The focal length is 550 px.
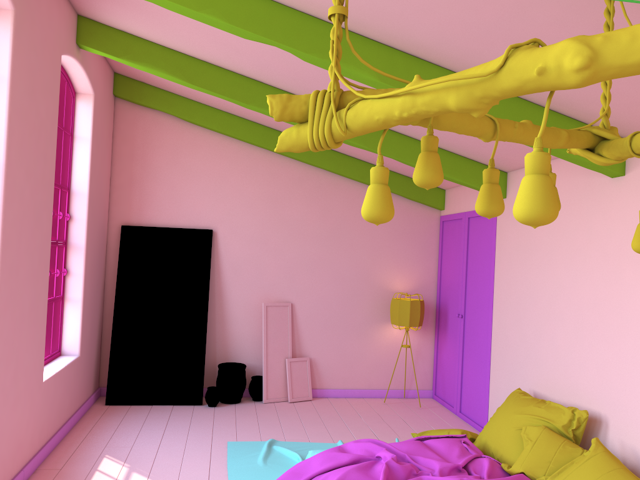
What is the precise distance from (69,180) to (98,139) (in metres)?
0.64

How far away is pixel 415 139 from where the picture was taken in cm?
586

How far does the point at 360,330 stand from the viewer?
766 cm

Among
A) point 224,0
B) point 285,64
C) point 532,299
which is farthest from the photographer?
point 532,299

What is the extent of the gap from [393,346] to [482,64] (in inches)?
262

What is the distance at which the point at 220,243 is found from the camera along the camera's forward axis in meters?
7.36

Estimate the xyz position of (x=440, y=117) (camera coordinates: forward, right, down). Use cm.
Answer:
(188, 41, -44)

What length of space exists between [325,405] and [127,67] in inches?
190

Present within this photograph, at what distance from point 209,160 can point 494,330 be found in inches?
163

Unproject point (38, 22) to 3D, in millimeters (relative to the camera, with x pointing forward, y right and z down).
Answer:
(4285, -2177, -1733)

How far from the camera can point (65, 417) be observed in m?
5.63

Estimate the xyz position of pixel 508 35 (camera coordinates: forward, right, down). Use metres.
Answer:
(3.30, 1.12, -1.26)

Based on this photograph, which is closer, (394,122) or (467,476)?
(394,122)

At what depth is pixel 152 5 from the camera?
4.53 m

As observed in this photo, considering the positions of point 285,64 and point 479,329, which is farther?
point 479,329

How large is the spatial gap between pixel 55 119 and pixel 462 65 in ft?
11.3

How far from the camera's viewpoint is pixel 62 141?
577 cm

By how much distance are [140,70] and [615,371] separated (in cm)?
584

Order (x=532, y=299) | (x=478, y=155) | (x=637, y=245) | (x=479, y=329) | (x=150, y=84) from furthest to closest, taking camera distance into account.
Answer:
1. (x=150, y=84)
2. (x=479, y=329)
3. (x=478, y=155)
4. (x=532, y=299)
5. (x=637, y=245)

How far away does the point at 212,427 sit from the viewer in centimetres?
606

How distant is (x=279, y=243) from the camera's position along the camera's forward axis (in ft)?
24.6

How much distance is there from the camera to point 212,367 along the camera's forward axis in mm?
7325
